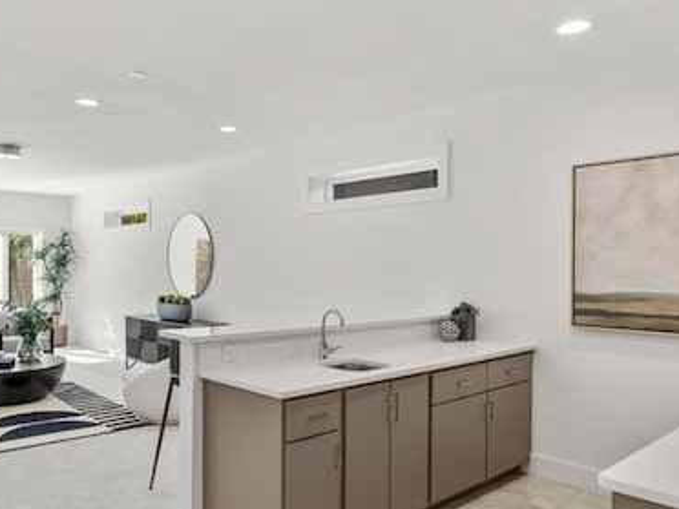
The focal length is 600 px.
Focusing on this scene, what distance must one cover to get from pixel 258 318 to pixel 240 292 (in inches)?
16.4

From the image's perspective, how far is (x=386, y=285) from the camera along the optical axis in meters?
4.94

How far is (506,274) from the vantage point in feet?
13.9

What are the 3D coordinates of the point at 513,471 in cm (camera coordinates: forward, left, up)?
(404, -112, -143)

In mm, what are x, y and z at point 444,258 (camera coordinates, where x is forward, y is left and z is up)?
(4573, -758, -31)

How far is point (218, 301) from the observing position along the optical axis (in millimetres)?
6622

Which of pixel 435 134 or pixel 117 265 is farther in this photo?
pixel 117 265

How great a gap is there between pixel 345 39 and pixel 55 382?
4338 mm

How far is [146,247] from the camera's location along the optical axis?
7888 mm

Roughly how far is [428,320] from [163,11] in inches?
103

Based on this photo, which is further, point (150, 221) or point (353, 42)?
point (150, 221)

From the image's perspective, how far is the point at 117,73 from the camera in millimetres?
3619

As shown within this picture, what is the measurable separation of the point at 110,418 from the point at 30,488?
1.59 m

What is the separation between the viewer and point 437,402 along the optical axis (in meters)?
3.32

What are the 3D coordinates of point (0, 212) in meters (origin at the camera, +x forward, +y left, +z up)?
(8.89, 5.38, 0.67)

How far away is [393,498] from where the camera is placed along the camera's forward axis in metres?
3.03

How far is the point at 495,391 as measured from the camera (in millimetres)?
3777

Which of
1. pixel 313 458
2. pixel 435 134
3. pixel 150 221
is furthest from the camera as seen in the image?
pixel 150 221

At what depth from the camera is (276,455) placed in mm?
2518

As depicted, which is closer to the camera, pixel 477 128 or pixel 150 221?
pixel 477 128

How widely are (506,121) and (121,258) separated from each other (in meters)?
6.06

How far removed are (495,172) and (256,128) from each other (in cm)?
206

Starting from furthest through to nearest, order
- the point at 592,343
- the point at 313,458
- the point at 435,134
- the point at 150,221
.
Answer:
1. the point at 150,221
2. the point at 435,134
3. the point at 592,343
4. the point at 313,458
